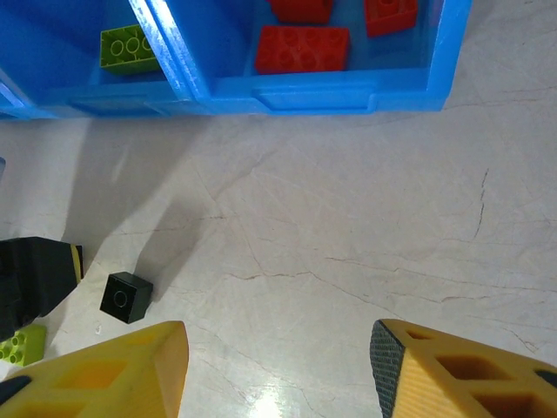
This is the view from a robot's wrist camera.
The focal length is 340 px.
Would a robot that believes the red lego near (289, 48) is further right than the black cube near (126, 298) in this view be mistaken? No
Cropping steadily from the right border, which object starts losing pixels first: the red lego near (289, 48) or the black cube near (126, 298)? The red lego
